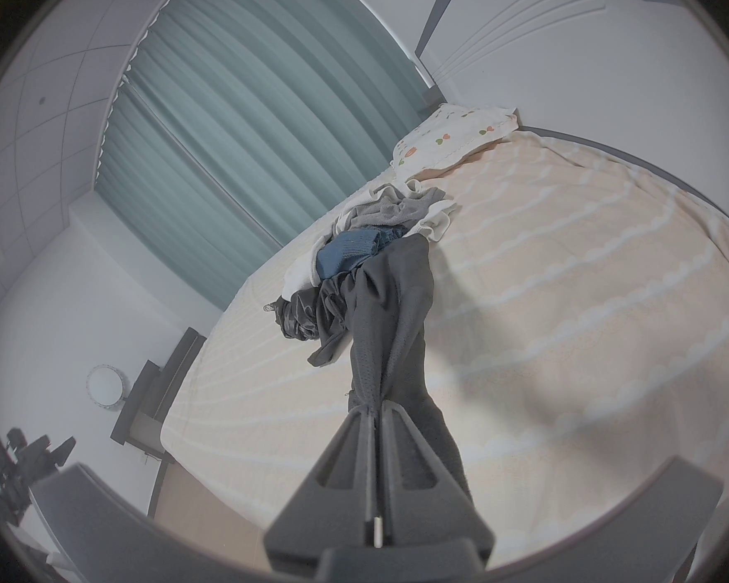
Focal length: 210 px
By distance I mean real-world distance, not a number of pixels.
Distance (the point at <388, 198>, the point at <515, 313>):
14.9 inches
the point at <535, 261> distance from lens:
8.6 inches
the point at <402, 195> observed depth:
19.1 inches
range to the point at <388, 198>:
18.7 inches
